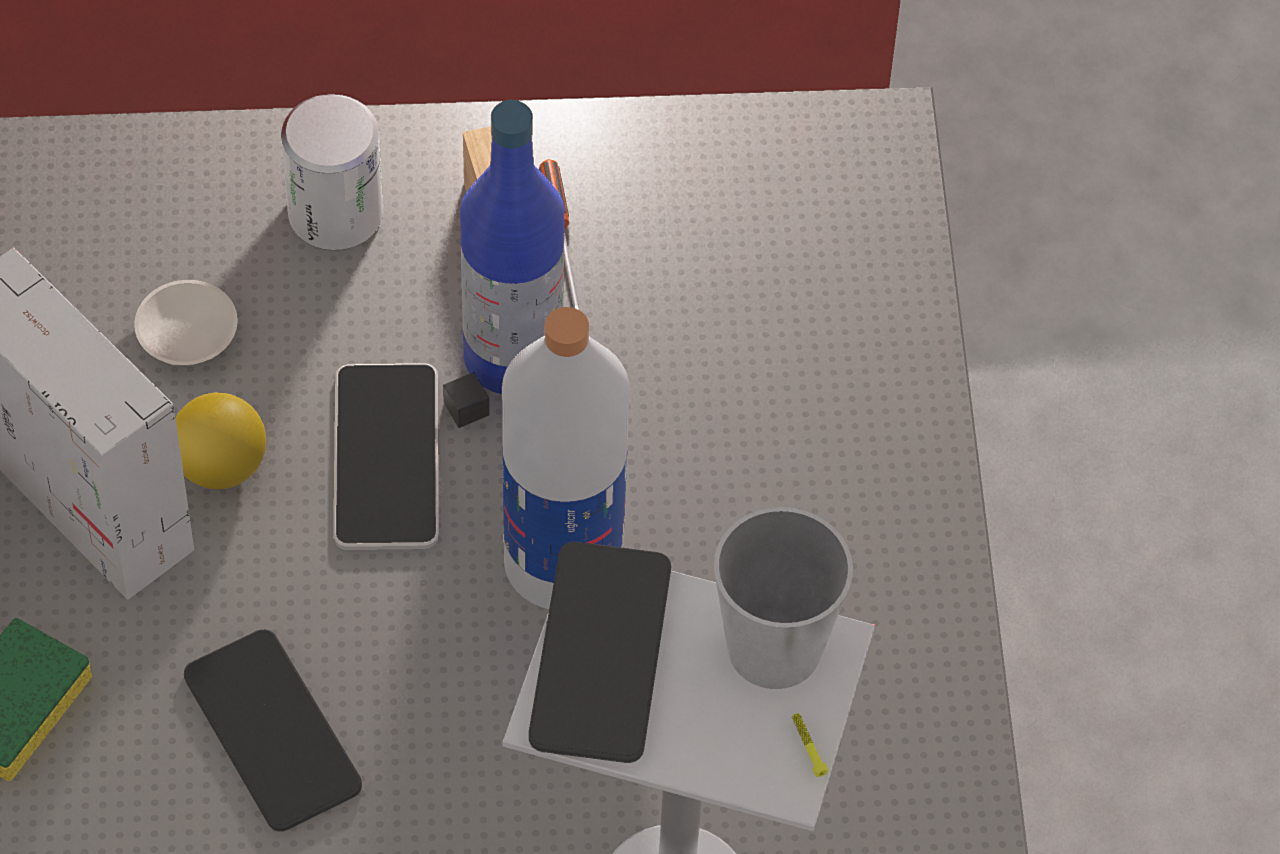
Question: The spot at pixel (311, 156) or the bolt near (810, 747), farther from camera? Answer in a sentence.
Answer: Of the spot at pixel (311, 156) and the bolt near (810, 747), the one with the larger depth is the spot at pixel (311, 156).

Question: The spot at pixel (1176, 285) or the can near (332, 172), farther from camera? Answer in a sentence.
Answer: Of the spot at pixel (1176, 285) and the can near (332, 172), the one with the larger depth is the spot at pixel (1176, 285).

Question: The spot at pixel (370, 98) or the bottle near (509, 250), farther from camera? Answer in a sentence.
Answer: Of the spot at pixel (370, 98) and the bottle near (509, 250), the one with the larger depth is the spot at pixel (370, 98).

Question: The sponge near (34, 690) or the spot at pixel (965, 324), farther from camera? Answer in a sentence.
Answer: Of the sponge near (34, 690) and the spot at pixel (965, 324), the one with the larger depth is the spot at pixel (965, 324).

